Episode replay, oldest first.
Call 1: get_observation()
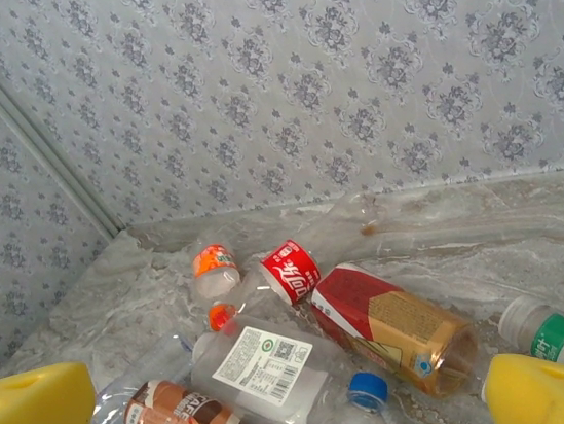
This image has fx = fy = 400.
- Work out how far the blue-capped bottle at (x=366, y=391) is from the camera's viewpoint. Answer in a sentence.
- I'd estimate 0.306 m.
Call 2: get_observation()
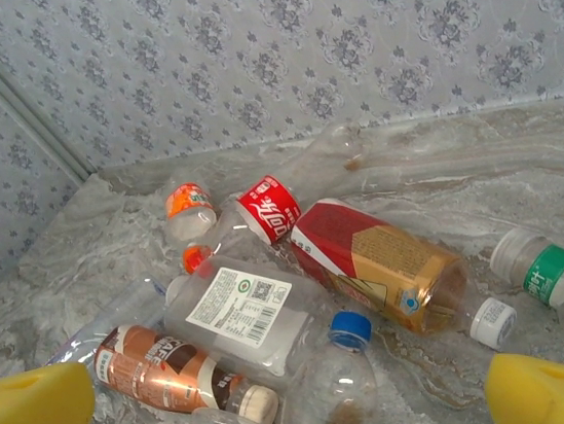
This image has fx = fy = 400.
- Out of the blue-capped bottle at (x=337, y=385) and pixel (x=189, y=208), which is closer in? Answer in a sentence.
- That's the blue-capped bottle at (x=337, y=385).
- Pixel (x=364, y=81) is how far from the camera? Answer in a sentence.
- It's about 0.519 m away.
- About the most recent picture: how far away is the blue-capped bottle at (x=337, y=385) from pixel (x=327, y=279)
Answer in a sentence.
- I get 0.087 m.
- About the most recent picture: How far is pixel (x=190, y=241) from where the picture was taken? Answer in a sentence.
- I'd say 0.467 m.
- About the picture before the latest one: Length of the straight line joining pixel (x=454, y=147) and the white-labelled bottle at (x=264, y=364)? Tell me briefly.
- Straight line: 0.365 m.
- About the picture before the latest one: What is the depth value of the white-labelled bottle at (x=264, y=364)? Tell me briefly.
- About 0.359 m from the camera.
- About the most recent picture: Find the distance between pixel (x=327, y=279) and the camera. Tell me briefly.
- Approximately 0.348 m.
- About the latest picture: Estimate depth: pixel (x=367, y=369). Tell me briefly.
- 0.304 m, roughly.
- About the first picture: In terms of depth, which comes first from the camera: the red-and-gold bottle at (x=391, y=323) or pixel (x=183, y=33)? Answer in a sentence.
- Pretty sure it's the red-and-gold bottle at (x=391, y=323).
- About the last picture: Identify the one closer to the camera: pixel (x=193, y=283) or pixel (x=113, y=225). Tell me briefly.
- Looks like pixel (x=193, y=283).
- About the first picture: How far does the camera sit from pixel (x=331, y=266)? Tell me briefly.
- Roughly 0.497 m from the viewpoint.
